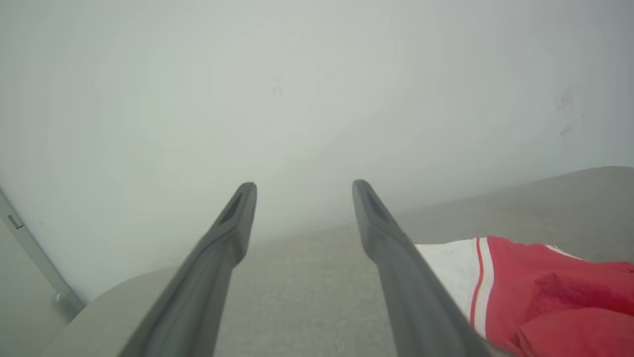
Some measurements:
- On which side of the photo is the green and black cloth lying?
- Right side, but it's red and white
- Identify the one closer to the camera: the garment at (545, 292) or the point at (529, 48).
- The garment at (545, 292)
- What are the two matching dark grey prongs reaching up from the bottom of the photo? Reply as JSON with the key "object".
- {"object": "gripper fingers"}
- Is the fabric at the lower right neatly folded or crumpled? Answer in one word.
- Crumpled
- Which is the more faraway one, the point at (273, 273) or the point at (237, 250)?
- The point at (273, 273)
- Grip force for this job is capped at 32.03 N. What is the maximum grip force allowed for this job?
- 32.03 N
